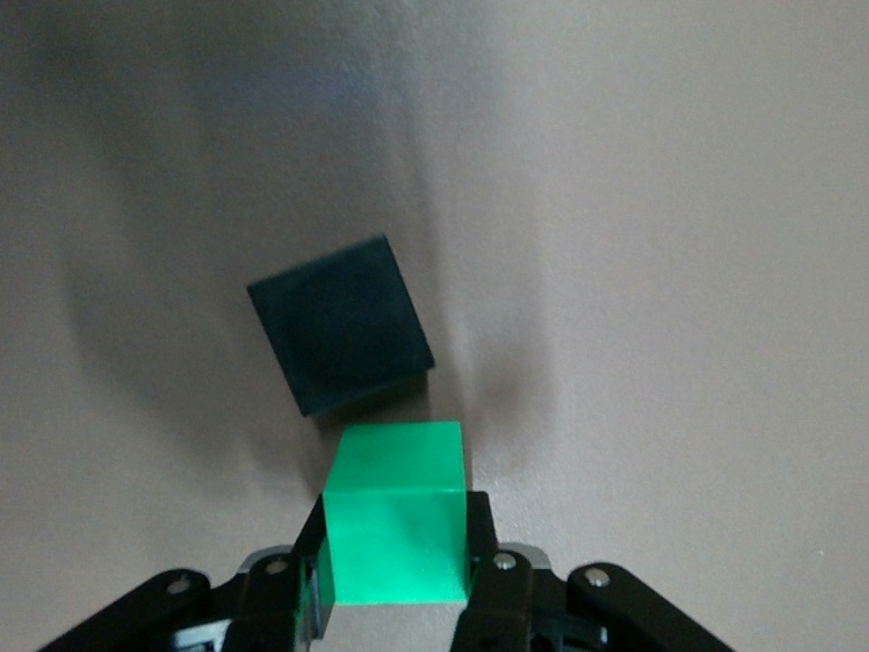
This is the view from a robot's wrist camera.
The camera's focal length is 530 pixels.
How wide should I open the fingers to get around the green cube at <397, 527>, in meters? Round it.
0.03 m
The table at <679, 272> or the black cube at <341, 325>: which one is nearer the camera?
the black cube
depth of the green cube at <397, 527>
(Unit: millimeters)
127 mm
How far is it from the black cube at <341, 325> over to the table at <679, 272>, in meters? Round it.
0.11 m
